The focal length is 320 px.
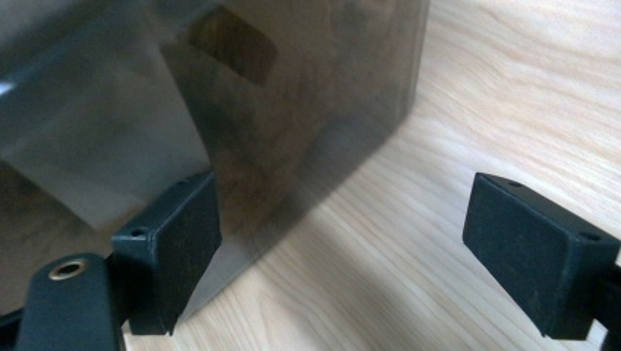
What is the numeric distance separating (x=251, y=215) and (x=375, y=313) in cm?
6.8

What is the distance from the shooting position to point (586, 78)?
0.166 m

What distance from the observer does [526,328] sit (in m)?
0.119

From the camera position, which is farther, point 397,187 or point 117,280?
point 397,187

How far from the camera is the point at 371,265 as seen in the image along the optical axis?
14.6 cm

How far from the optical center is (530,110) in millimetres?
165

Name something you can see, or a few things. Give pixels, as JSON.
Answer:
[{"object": "glass wall", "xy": [255, 94]}]

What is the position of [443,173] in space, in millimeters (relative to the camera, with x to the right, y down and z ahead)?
(67, -1, 160)

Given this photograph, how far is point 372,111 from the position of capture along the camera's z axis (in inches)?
6.17

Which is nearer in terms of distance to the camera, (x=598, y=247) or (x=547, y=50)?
(x=598, y=247)

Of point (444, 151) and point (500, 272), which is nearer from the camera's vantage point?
point (500, 272)

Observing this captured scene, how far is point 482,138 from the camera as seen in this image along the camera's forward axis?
164 millimetres

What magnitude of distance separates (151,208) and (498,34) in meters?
0.221

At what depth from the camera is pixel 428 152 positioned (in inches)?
6.62

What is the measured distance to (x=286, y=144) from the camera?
0.426ft

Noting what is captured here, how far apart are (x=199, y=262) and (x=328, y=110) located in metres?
0.080

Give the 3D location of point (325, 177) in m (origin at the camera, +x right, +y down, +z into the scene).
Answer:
(0.008, 0.001, 0.163)

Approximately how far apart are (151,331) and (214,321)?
92 millimetres
